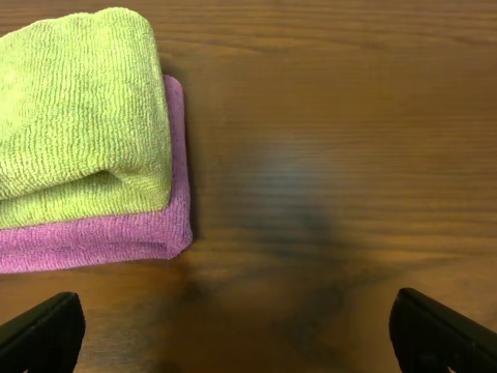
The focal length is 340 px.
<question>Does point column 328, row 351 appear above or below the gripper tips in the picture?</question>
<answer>below</answer>
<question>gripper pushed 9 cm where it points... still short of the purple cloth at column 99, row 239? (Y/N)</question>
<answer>N</answer>
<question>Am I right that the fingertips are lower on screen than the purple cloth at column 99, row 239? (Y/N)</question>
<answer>Y</answer>
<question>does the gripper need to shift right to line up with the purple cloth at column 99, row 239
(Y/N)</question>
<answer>N</answer>
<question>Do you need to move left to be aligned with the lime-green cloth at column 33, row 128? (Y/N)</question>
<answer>Y</answer>
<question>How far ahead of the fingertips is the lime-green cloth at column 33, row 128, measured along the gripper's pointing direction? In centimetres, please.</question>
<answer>6.0 cm</answer>
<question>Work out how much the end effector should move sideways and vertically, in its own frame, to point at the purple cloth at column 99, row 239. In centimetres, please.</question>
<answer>left by 6.5 cm; down by 2.6 cm</answer>
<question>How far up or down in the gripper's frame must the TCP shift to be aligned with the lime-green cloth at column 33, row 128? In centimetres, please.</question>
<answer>up by 3.4 cm</answer>
